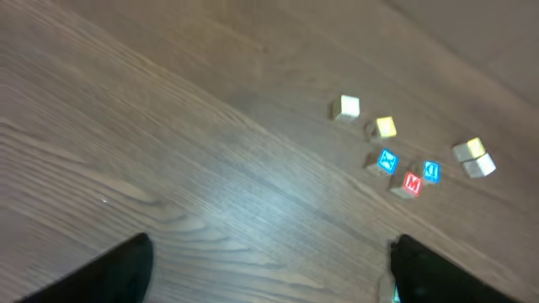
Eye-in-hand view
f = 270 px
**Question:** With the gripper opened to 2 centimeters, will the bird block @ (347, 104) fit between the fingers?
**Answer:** no

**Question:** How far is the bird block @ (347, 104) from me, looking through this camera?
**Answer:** 41.9 centimeters

